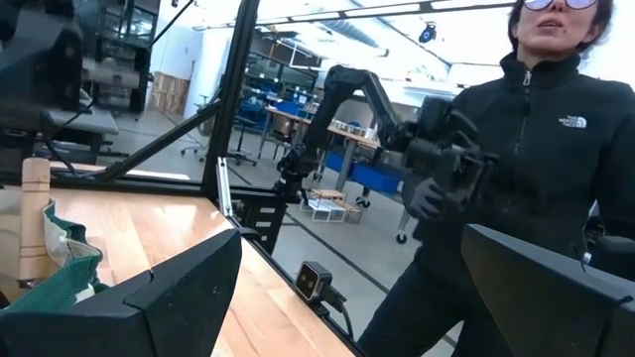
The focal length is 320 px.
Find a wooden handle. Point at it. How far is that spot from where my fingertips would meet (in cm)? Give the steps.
Where the fingertips would meet: pixel (349, 238), depth ≈ 11.0 cm
Wooden handle: pixel (36, 167), depth ≈ 23.1 cm
Ahead = object depth − fingertip depth = 23.1 − 11.0 = 12.1 cm
Right of the fingertips ≈ -21.7 cm
Down from the fingertips ≈ -3.0 cm
Straight-line distance = √(ahead² + right² + down²) = √(12.1² + (-21.7)² + (-3.0)²) = 25.0 cm
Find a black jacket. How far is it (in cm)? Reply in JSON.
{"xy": [552, 115], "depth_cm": 55.5}
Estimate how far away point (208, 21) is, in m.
4.32
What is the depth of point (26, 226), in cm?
23.0
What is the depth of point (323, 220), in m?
3.62
